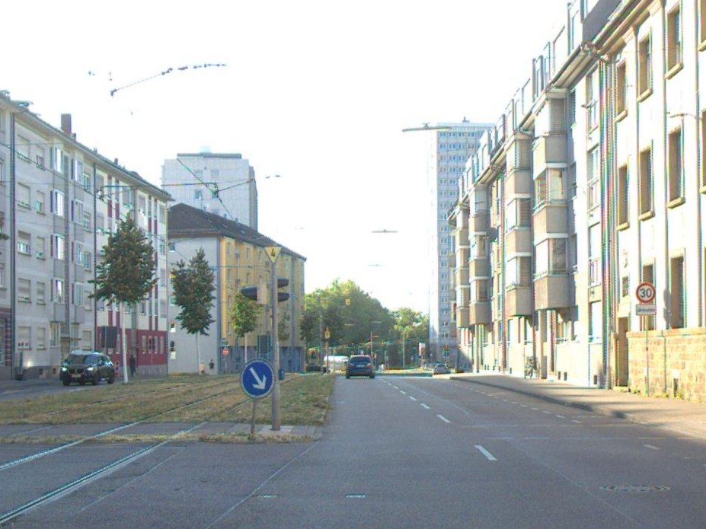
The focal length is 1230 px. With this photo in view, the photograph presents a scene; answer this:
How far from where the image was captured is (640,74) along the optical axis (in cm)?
3864

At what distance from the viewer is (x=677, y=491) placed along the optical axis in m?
13.1

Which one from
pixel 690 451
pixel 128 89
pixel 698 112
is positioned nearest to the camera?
pixel 690 451

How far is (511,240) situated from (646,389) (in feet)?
81.0

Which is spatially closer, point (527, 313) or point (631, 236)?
point (631, 236)

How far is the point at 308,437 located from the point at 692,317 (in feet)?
49.2

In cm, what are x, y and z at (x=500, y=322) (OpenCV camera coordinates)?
(896, 333, 7410)

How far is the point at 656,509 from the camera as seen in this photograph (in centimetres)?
1164

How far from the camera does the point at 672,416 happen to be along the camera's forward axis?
90.3ft

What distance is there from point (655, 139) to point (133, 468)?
24.7m

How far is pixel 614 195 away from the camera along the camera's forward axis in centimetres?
4210

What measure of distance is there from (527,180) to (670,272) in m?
25.5

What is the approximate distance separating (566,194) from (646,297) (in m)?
15.1

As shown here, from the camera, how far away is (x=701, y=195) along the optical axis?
32.1 metres

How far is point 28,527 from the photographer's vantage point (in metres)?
10.2

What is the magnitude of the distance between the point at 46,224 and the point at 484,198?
28391mm

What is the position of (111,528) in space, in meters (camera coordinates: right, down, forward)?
(-2.00, 2.09, 10.17)

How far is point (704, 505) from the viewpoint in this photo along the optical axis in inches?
468

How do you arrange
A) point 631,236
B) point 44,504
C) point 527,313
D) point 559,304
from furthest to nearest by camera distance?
point 527,313, point 559,304, point 631,236, point 44,504

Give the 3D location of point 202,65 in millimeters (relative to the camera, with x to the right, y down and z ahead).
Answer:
(-2420, -3052, 20144)

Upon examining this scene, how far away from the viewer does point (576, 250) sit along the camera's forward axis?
49911 millimetres

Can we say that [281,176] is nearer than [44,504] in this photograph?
No

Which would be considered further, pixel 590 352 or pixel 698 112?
pixel 590 352
